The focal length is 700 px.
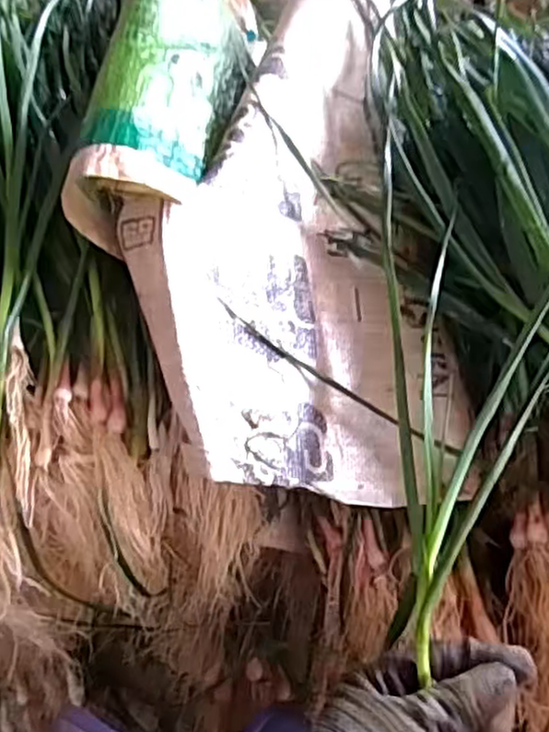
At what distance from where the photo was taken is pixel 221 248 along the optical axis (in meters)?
0.44

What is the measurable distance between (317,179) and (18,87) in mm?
228

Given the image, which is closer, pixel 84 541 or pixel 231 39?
pixel 84 541

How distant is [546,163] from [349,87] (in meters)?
0.16

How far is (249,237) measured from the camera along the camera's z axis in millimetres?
458

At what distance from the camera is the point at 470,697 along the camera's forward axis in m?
0.32

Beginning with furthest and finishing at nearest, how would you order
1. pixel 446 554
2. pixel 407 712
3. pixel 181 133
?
1. pixel 181 133
2. pixel 446 554
3. pixel 407 712

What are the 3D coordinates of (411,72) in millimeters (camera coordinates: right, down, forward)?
(101, -218, 548)

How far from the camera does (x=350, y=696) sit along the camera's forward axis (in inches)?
13.27

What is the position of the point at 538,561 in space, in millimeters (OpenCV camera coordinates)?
(159, 119, 431)

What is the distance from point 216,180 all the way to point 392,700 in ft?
1.03

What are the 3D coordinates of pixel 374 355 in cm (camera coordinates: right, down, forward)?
(6.4, -0.6, 46.2)

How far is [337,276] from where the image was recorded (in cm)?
47.9

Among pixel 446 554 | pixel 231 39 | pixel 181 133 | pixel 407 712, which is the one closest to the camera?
pixel 407 712

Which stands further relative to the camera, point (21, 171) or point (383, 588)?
point (21, 171)

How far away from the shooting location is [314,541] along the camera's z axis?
1.508ft

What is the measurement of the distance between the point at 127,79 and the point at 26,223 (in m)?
0.12

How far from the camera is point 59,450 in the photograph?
411 mm

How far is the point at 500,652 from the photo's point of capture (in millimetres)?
347

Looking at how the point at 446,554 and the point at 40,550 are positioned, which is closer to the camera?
the point at 446,554

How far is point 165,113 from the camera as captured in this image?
1.522 feet

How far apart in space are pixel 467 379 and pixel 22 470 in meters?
0.29

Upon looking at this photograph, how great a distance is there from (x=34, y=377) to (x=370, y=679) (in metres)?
0.26
